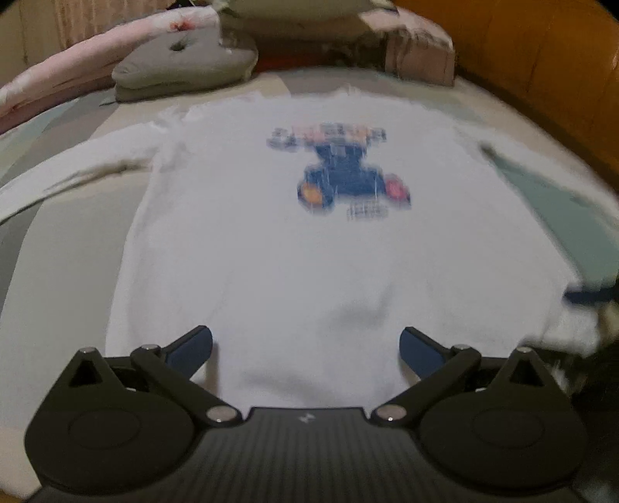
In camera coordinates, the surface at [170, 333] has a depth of 150 mm.
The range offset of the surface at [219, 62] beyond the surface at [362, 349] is 283 mm.
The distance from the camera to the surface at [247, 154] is 284 mm.
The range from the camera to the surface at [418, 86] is 576 mm.
